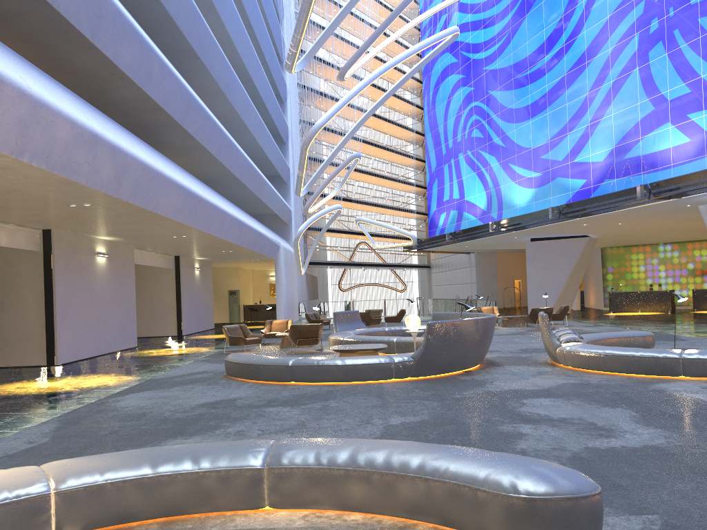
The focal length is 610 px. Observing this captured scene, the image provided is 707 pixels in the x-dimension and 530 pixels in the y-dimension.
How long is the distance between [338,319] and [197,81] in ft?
33.1

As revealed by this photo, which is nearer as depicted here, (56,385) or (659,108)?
(56,385)

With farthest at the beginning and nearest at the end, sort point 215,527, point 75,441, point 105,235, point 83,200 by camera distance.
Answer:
point 105,235 > point 83,200 > point 75,441 > point 215,527

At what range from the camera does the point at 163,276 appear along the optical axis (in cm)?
2619

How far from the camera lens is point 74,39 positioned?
39.5 feet

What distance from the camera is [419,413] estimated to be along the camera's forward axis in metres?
7.53

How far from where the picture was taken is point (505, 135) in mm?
31336

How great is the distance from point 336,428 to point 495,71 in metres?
29.2

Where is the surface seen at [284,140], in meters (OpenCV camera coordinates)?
(-4.26, -9.03, 37.96)

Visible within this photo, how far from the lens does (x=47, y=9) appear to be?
35.4 feet

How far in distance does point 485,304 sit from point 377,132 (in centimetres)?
1966

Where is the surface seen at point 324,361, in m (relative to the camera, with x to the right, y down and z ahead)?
(-0.48, 1.28, 10.28)

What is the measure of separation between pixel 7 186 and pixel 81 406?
3.82 meters

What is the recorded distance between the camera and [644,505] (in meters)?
4.13

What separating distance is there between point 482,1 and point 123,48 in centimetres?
2665

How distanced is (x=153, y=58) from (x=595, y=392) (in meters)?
10.7

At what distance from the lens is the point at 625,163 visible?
23.1 meters

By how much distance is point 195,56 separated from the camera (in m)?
19.3

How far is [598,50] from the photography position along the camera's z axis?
24.4 meters

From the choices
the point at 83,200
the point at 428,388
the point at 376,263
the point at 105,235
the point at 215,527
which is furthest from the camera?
the point at 376,263

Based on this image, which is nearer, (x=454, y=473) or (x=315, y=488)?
(x=454, y=473)

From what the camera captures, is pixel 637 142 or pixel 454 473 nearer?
pixel 454 473

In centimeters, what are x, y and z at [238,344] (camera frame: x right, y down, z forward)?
(-315, 159, 1677)
